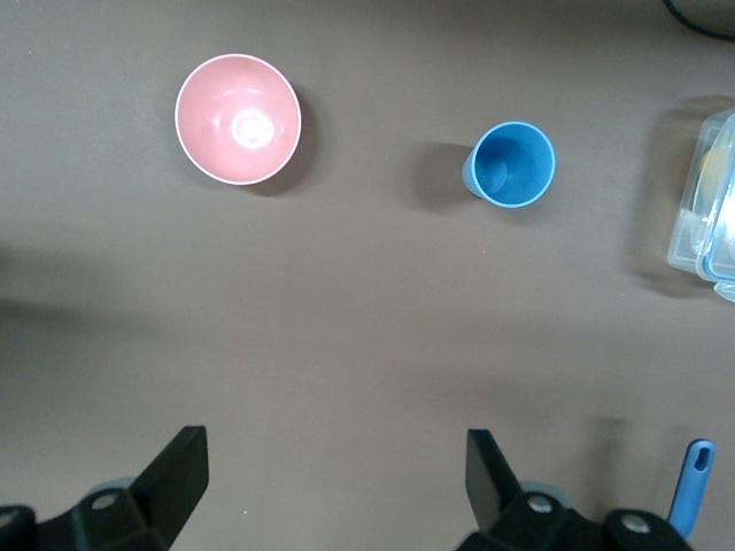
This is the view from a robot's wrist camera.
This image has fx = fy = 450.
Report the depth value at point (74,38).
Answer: approximately 50.9 centimetres
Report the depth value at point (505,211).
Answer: approximately 55.1 centimetres
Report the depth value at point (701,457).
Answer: approximately 51.1 centimetres
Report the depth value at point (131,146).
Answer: approximately 52.9 centimetres
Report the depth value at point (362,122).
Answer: approximately 53.0 centimetres
